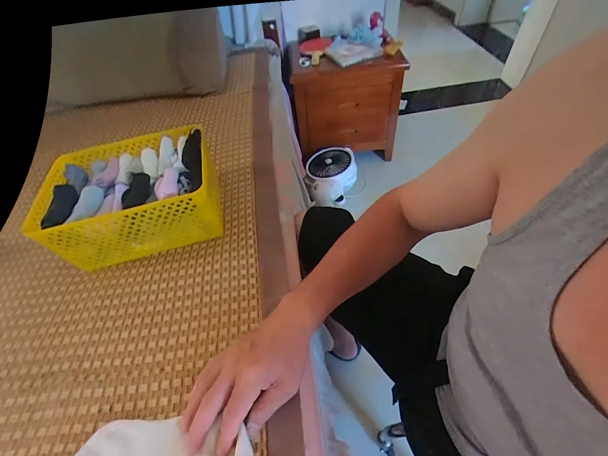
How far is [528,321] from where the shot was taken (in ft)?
0.787

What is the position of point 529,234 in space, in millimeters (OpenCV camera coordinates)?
(184, 6, 240)

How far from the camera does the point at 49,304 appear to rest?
18.55 inches

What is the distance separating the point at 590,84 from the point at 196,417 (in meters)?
0.496

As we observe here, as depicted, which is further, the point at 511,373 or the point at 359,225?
the point at 359,225

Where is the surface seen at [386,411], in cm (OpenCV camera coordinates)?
(18.6, 41.1, 66.1)

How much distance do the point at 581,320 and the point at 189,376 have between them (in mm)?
409

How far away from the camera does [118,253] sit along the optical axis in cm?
49.8

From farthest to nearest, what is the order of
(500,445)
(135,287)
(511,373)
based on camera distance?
1. (135,287)
2. (500,445)
3. (511,373)

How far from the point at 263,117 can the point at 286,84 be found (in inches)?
13.59

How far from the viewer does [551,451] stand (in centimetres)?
24.8

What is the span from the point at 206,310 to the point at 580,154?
18.96 inches

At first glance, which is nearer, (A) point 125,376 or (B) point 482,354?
(B) point 482,354

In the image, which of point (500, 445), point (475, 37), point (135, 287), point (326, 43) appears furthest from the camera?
point (475, 37)

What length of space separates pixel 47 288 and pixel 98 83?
2.469ft

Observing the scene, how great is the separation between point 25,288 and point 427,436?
73.9cm

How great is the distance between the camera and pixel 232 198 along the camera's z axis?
584mm

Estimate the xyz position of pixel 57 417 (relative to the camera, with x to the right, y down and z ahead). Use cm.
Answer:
(-30.6, 23.5, 36.5)

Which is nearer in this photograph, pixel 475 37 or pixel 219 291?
pixel 219 291

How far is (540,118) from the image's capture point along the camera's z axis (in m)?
0.267

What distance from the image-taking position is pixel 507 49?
65.45 inches

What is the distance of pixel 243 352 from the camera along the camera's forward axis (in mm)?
345

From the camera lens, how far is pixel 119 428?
0.347 m
